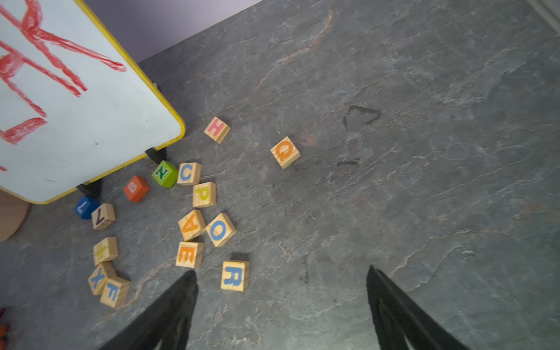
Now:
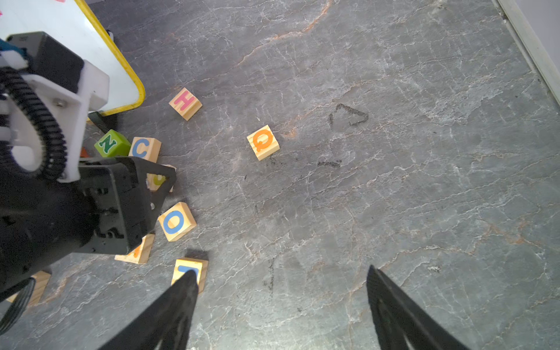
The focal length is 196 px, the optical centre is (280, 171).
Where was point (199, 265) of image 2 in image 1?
[242, 265]
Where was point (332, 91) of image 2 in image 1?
[343, 95]
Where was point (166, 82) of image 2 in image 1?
[199, 115]
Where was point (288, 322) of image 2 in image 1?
[326, 312]
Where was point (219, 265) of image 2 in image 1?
[259, 265]
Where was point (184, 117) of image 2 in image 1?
[217, 141]
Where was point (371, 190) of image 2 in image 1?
[392, 182]
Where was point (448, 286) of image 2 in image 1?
[487, 269]
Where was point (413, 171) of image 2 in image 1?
[433, 157]
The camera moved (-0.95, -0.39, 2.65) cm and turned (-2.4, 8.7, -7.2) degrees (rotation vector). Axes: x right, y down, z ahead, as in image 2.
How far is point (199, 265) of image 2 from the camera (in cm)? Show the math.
Match in image 1: (242, 265)
Lens distortion: small, but non-square pixels can throw off triangulation
Estimated depth ≈ 20.6 cm
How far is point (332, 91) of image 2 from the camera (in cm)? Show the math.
Match in image 1: (343, 95)
Lens distortion: small, but non-square pixels can throw off triangulation
Estimated depth ≈ 26.4 cm
